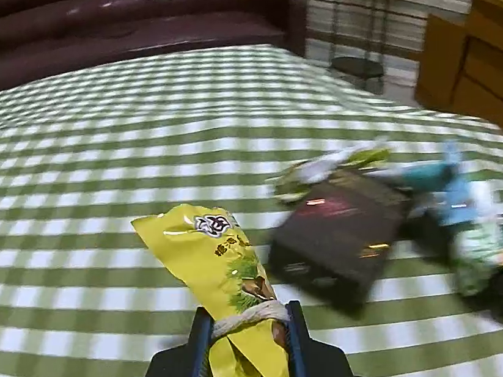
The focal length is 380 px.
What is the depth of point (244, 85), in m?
0.436
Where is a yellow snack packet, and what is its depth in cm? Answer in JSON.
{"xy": [198, 243], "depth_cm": 12.8}
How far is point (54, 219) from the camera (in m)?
0.235
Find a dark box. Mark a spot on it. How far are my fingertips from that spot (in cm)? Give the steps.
Where the fingertips would meet: pixel (245, 322), depth ≈ 13.1 cm
Dark box: pixel (334, 243), depth ≈ 18.4 cm
Forward = object depth − fingertip depth = 18.4 − 13.1 = 5.3 cm
Right of the fingertips ≈ 4.4 cm
Down from the fingertips ≈ -2.5 cm
Straight-line distance = √(forward² + right² + down²) = √(5.3² + 4.4² + (-2.5)²) = 7.3 cm
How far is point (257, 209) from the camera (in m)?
0.242
